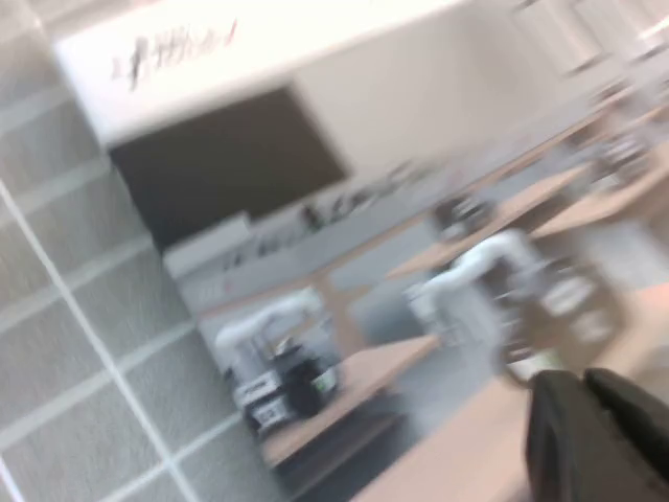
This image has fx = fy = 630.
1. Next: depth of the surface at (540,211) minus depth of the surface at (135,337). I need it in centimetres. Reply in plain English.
Subtracting the depth of the surface at (135,337) from that of the surface at (540,211) gives 5.2 centimeters.
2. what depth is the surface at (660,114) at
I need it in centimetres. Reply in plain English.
The depth of the surface at (660,114) is 32.0 centimeters.
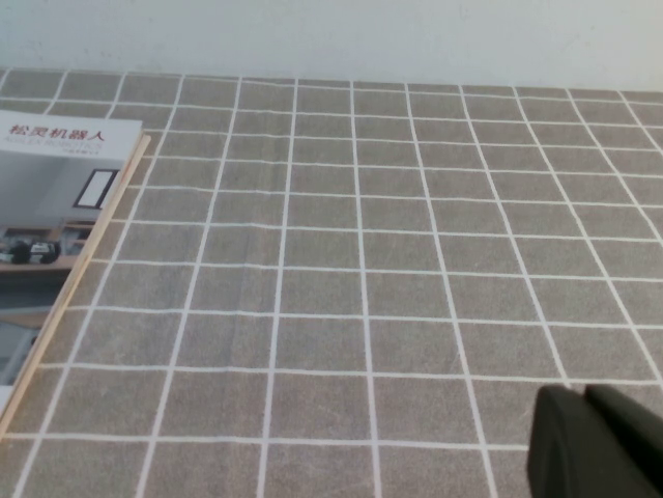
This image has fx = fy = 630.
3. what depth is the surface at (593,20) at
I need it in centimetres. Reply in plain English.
The depth of the surface at (593,20) is 51.7 centimeters.
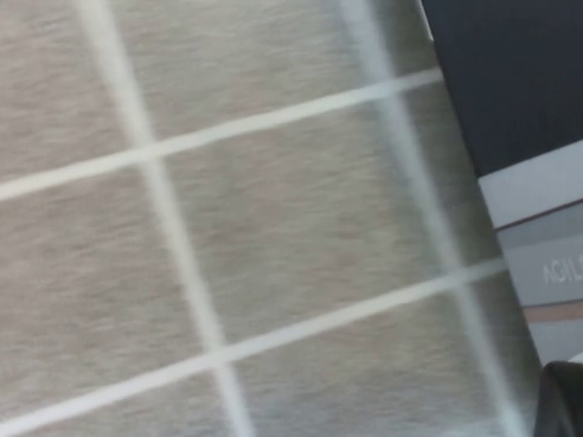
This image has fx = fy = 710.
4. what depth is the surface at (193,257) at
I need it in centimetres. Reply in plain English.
The depth of the surface at (193,257) is 12.2 centimeters.
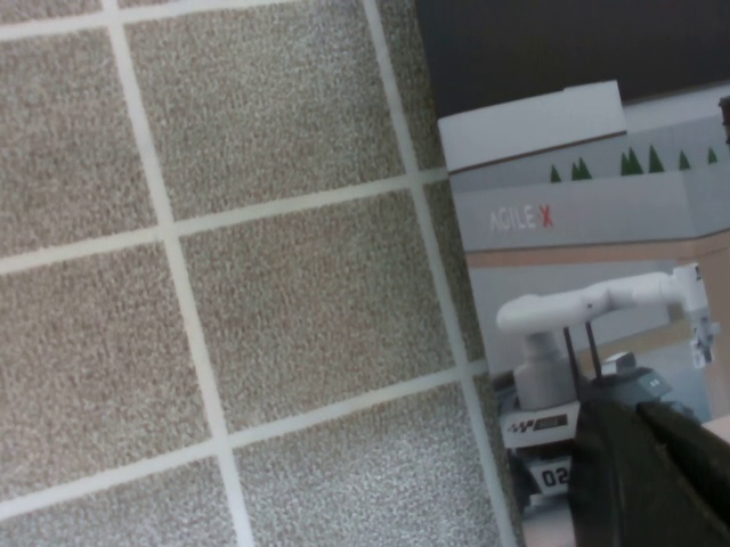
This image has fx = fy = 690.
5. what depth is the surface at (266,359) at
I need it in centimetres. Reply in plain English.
The depth of the surface at (266,359) is 11.8 centimeters.
